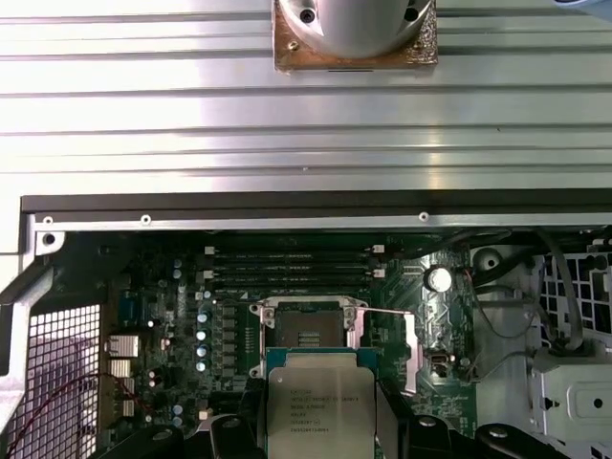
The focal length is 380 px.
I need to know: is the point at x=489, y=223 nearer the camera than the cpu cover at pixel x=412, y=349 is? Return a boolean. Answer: True
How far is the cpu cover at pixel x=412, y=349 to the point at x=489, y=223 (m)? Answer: The distance is about 0.127m.
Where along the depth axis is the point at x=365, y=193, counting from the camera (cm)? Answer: 18.6cm, roughly.
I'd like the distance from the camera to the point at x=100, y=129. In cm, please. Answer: Roughly 36.5cm.
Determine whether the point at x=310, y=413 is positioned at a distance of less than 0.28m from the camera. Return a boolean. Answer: True
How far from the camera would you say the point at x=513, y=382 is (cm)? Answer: The camera is 33.7cm from the point at x=513, y=382.
